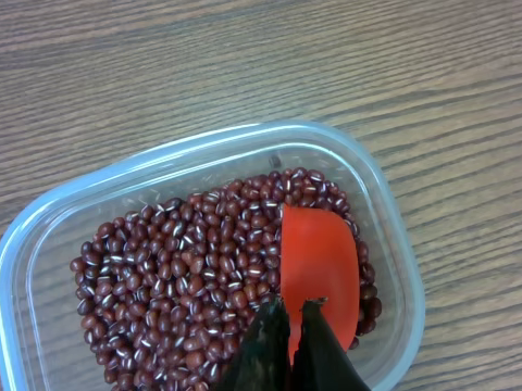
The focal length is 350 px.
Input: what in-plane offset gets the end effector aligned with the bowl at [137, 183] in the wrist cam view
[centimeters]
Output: 6.7 cm to the left, 1.6 cm up.
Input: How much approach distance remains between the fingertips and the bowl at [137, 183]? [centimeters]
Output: Approx. 6.0 cm.
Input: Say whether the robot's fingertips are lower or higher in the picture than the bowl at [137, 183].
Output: Lower.
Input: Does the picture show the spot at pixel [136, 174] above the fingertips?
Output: Yes.
